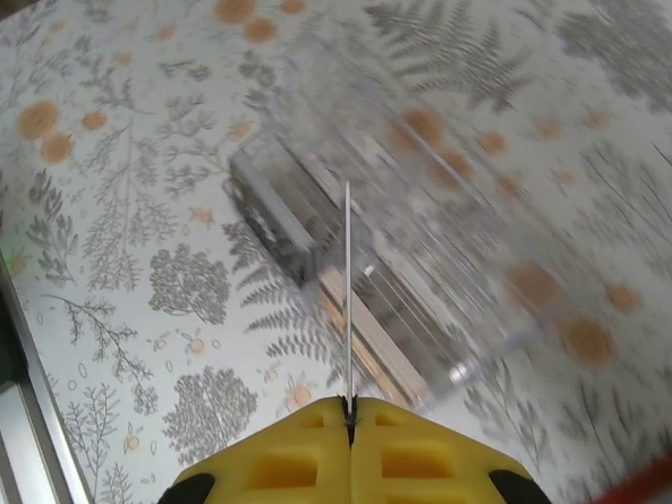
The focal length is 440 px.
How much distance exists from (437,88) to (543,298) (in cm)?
18.1

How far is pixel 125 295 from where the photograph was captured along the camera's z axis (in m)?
0.32

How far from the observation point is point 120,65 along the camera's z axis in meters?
0.40

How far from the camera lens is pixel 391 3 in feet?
1.26

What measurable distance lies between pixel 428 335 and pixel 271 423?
0.376 feet

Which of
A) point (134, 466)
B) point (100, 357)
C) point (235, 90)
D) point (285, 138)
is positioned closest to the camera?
point (134, 466)

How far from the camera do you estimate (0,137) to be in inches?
15.34

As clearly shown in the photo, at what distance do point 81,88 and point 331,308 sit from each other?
12.21 inches

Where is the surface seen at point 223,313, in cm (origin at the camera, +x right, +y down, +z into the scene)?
(-7.8, 4.2, 30.8)

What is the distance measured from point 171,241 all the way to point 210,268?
39 millimetres

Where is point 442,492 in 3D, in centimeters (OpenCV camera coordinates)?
(1.4, 3.2, 5.8)

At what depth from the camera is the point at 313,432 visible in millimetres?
76

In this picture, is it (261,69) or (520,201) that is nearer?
(520,201)

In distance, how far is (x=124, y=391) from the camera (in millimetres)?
298

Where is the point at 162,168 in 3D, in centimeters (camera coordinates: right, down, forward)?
(-13.9, -6.7, 35.7)

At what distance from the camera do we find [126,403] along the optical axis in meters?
0.29

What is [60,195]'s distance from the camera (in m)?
0.36

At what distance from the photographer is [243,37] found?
0.39 metres

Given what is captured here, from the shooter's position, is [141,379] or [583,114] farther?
[583,114]

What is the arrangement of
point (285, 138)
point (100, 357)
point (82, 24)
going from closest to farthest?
point (100, 357), point (285, 138), point (82, 24)

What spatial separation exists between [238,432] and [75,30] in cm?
40.4

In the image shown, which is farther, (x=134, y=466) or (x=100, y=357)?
(x=100, y=357)
